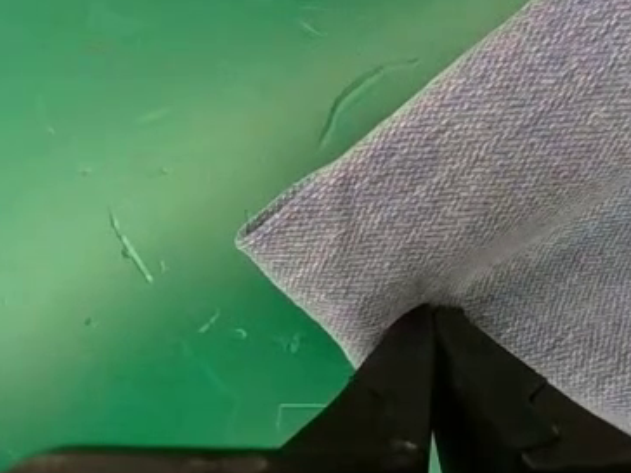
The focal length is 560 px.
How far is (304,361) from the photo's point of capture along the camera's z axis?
10.6cm

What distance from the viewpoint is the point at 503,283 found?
99mm

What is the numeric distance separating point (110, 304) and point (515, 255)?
7.5 centimetres

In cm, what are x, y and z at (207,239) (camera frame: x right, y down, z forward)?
(-1.9, 0.1, 10.4)

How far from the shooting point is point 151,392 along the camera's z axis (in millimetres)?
109

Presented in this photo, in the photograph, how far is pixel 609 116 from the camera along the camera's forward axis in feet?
0.291

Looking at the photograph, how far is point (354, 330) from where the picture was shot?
9.8cm

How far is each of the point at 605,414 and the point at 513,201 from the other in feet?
0.146

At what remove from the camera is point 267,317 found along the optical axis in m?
0.105

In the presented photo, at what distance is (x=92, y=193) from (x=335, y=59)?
50 millimetres

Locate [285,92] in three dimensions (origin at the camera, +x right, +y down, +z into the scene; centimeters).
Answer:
(-0.5, -2.5, 9.9)

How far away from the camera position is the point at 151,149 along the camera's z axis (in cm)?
10.2

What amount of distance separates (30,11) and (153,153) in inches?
1.24

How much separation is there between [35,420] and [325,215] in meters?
0.070

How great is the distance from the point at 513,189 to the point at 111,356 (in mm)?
80

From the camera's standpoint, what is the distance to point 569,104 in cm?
8.8

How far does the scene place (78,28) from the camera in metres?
0.100

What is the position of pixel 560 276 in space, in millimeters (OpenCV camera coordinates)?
(44, 7, 97)
